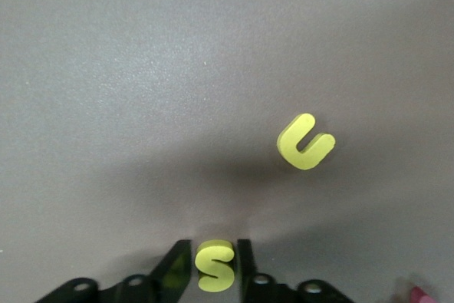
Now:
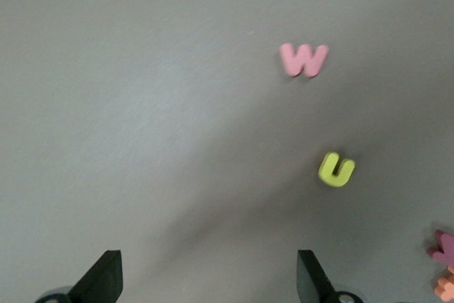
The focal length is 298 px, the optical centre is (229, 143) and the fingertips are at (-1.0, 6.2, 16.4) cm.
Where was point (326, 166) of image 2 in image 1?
[293, 129]
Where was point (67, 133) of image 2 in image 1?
out of view
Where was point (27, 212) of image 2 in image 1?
out of view
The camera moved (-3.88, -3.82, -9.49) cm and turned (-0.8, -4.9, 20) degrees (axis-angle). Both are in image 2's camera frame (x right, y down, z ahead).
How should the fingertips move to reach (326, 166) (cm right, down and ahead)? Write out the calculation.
Same point in image 1: (293, 129)
Lens distortion: small
With the camera's turn undone = (293, 129) rotated by (0.8, 4.9, -20) degrees = (310, 99)
Parallax in y = 99 - 166 = -67 px
Pixels from centre = 99 - 143 = -44 px
Depth = (focal length × move down - pixels from centre × move ahead) / parallax = (298 × (-3.82) - (-44) × (-9.49)) / (-67) = (-1138.36 - 417.56) / (-67) = -1555.92 / (-67) = 23.2 cm
Right of the camera = (x - centre x) × depth / focal length = (326 - 229) × 23.2 / 298 = 7.6 cm
Down from the camera = (y - centre y) × depth / focal length = (166 - 143) × 23.2 / 298 = 1.8 cm
From the fingertips = (right, down, depth) - fingertips = (7.6, 1.8, 23.2) - (-1.0, 6.2, 16.4) = (8.6, -4.4, 6.8) cm
Between the fingers? no
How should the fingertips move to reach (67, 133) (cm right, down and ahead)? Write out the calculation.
Same point in image 1: out of view, so can't triangulate
Estimated depth ≈ 23.7 cm
Right of the camera ≈ -13.0 cm
Down from the camera ≈ -0.9 cm
From the fingertips = (right, down, depth) - fingertips = (-13.0, -0.9, 23.7) - (-1.0, 6.2, 16.4) = (-12.0, -7.1, 7.3) cm
Between the fingers? no
